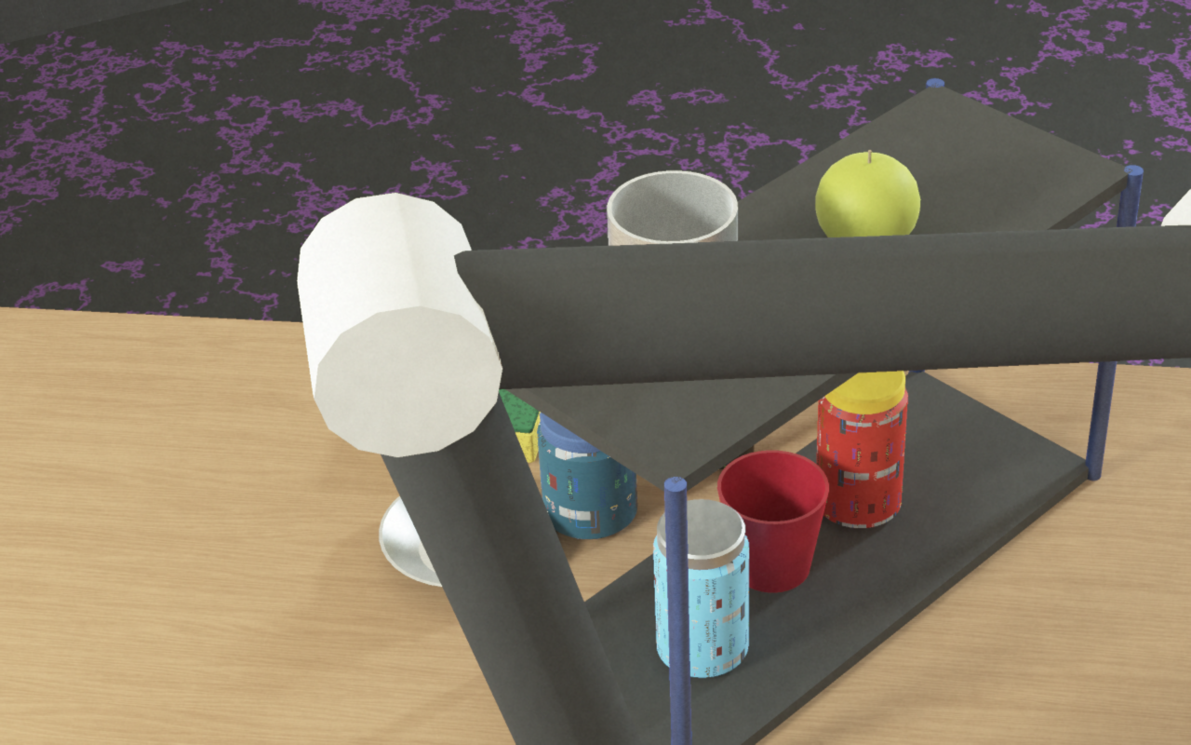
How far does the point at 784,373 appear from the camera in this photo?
3.702 ft

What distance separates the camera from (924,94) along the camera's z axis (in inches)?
69.67

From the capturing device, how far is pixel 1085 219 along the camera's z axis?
353.4 cm

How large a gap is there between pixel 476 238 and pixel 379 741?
6.476ft

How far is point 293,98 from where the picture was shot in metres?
3.94

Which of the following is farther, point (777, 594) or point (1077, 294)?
point (777, 594)

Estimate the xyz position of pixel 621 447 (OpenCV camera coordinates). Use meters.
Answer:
(0.017, 0.050, 1.432)

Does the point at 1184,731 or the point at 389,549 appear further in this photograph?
the point at 389,549

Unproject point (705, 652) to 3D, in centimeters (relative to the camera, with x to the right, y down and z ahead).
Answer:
(8.5, 21.6, 165.1)

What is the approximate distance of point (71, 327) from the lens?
209.5cm

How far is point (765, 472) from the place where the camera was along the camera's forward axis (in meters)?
1.76

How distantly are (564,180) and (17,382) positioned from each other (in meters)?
1.77

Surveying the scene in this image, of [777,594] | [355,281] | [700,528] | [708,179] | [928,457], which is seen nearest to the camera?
[355,281]

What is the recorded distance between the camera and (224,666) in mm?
1725

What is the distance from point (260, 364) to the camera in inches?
80.15

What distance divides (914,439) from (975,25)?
231.7 centimetres

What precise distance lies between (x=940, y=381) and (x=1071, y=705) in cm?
39.2
